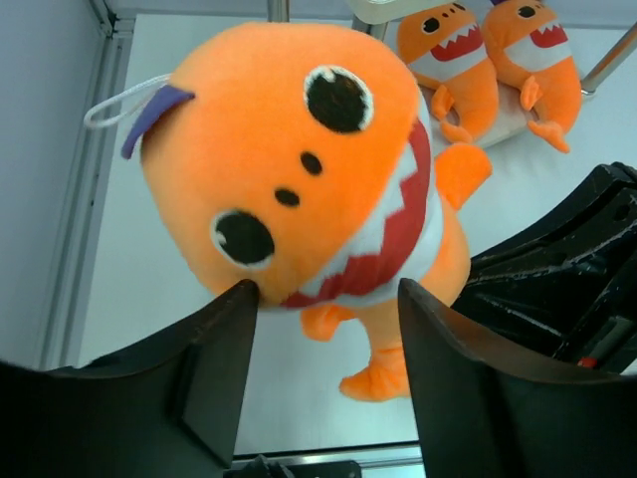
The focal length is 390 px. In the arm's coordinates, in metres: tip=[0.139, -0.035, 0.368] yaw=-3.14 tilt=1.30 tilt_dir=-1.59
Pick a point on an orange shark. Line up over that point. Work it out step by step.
Orange shark: at (295, 181)
Spot straight below the gripper: (326, 289)
Offset right in the image: about -0.013 m
Offset up in the image: about 0.023 m
Image right, in the arm's axes = (cos(yaw), sin(yaw)) = (cos(-3.14), sin(-3.14)) = (-1.000, -0.002)
Image up, in the arm's axes = (-sin(yaw), cos(yaw)) = (0.002, -1.000)
Move = offset right * image right + offset up * image up = -0.013 * (-1.000, -0.002) + 0.023 * (0.002, -1.000) = (0.013, -0.023) m
New position = tip + move = (0.139, -0.035) + (0.013, -0.023) = (0.152, -0.058) m
Distance to move = sqrt(0.013^2 + (-0.023)^2) = 0.026 m
Lined up before the move (within 0.02 m)? 0.026 >= 0.02, so no
